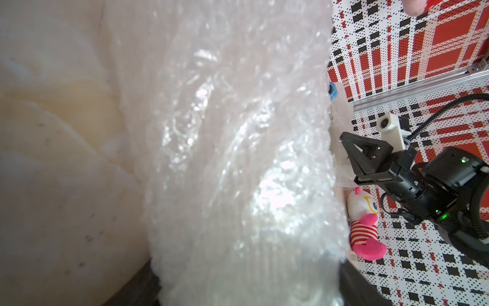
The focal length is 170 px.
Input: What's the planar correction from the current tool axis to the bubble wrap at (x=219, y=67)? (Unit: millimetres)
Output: left by 8, up by 86
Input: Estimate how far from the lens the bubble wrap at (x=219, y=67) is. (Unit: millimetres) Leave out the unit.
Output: 50
